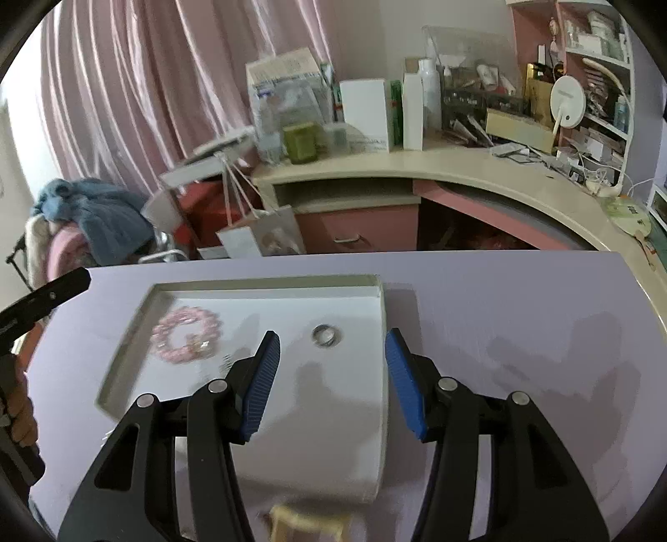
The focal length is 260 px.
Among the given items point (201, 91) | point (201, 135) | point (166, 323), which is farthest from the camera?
point (201, 135)

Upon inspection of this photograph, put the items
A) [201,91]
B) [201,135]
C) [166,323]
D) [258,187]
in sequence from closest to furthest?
1. [166,323]
2. [258,187]
3. [201,91]
4. [201,135]

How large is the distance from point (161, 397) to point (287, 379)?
142mm

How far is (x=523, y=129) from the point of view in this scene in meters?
0.490

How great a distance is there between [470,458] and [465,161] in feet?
2.011

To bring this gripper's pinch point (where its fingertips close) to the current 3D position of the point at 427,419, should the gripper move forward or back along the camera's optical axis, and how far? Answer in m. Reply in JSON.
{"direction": "back", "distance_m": 0.064}

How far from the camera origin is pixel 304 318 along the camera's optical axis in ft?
0.811

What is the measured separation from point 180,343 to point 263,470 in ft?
0.548

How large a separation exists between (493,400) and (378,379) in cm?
13.1

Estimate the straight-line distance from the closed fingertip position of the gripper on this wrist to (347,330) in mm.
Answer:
103

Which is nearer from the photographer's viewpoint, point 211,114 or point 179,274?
point 179,274

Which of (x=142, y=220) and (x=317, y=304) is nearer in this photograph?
(x=317, y=304)

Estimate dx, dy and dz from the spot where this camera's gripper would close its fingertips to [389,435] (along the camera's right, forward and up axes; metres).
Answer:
(0.040, 0.029, -0.085)

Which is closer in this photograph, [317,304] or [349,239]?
[317,304]

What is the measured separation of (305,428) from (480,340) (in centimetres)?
16.6

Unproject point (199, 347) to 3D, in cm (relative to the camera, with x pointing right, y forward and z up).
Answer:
(-13.9, 23.5, -8.0)

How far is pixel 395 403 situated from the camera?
177mm

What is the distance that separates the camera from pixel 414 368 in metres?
0.085

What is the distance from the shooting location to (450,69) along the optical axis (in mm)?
530

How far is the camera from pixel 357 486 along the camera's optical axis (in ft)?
0.433

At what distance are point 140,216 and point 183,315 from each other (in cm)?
100.3

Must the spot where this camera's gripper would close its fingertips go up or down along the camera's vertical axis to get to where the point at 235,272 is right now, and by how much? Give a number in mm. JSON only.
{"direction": "up", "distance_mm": 35}

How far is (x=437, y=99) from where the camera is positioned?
596 millimetres

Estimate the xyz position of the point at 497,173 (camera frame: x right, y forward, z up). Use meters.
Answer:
(0.362, 0.451, 0.215)

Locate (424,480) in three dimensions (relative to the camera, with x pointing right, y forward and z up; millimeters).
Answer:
(64, 127, -147)

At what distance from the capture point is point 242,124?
0.765 metres

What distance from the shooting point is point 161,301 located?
0.956 ft
